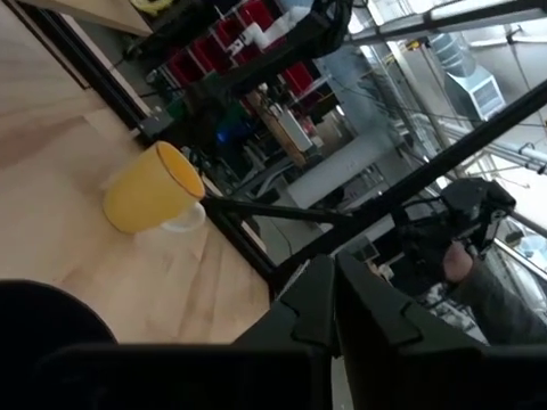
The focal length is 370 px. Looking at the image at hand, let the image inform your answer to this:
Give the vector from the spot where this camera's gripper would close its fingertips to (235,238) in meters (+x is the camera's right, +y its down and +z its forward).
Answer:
(-0.098, 0.051, 0.683)

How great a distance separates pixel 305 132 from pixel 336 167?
2.18 m

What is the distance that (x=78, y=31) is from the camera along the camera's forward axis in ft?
2.37

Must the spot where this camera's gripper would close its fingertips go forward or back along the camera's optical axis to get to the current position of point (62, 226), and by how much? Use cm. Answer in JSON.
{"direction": "forward", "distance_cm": 28.2}

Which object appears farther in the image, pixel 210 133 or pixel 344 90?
pixel 344 90

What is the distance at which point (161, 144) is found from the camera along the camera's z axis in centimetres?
47.0

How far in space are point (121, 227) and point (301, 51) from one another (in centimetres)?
44.3

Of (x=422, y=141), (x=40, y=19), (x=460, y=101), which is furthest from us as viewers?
(x=422, y=141)

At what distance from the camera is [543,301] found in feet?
12.85

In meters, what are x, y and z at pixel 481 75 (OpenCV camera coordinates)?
(2.024, -1.260, 3.437)

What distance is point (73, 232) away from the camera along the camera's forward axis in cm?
39.7

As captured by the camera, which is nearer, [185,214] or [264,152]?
[185,214]

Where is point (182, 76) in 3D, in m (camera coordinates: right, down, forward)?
(-0.919, -1.311, 3.853)

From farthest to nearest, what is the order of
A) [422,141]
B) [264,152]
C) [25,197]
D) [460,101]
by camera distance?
[422,141] → [460,101] → [264,152] → [25,197]

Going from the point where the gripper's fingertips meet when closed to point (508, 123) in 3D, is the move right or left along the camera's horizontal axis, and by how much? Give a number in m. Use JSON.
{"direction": "right", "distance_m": 0.453}

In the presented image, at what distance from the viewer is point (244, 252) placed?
801 millimetres

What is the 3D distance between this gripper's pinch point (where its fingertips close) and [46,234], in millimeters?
347

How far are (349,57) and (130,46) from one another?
8.348ft

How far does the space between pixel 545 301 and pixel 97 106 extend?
4.86 metres

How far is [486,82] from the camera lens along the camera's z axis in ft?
11.18

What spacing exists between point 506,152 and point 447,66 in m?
1.05

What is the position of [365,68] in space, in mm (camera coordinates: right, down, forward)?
(1177, -1742, 4649)

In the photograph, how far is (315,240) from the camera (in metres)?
0.81

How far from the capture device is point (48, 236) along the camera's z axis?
0.36 metres

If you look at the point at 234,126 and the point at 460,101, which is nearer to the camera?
the point at 234,126

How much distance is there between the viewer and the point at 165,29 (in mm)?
3835

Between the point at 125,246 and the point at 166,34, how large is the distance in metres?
3.93
